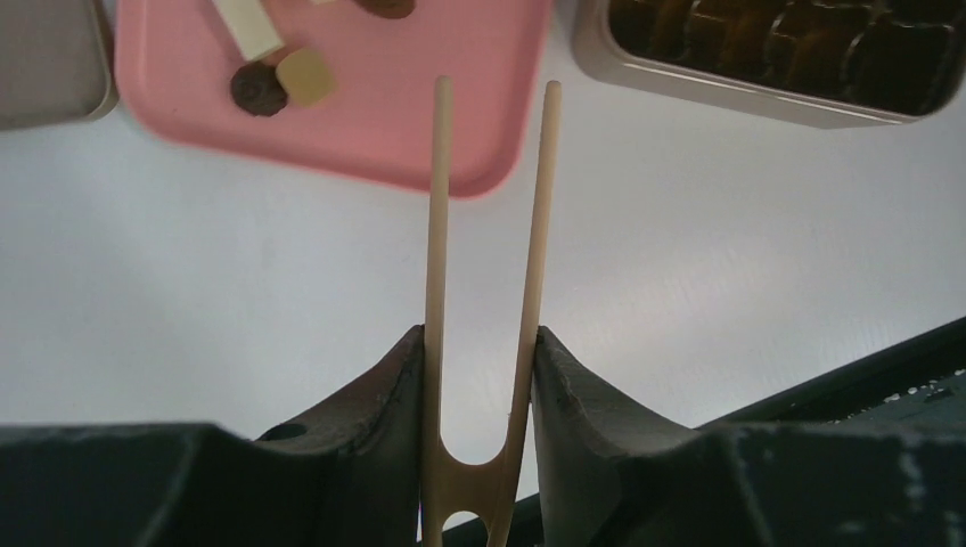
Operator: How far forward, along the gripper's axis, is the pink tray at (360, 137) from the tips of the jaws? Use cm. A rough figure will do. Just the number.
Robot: 16
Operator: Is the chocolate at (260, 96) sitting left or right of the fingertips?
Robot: left
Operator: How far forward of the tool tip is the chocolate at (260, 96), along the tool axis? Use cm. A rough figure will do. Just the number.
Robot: 16
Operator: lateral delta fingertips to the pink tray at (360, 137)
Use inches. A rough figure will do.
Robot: left: 3
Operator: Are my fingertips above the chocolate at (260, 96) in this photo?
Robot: no
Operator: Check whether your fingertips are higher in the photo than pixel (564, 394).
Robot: yes
